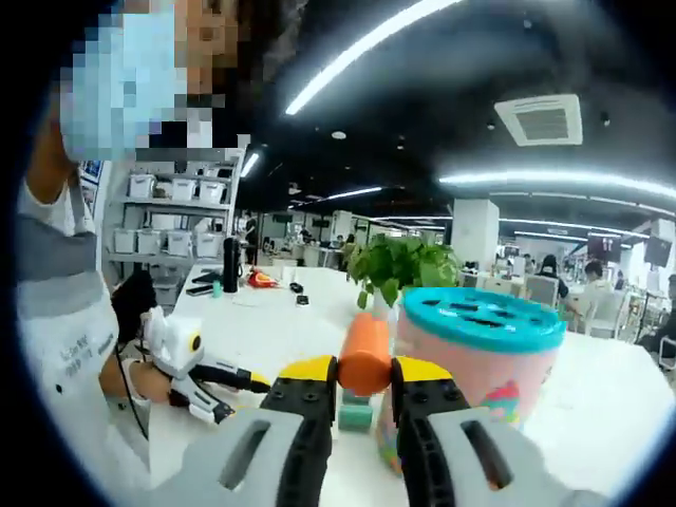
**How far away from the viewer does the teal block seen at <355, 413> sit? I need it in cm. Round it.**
~25 cm

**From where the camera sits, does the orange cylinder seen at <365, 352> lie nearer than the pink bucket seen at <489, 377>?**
yep

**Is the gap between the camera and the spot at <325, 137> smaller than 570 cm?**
yep

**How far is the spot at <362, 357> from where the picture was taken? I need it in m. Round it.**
~0.10 m

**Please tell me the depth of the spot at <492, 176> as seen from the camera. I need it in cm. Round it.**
~337 cm

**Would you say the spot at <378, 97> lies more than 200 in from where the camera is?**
nope

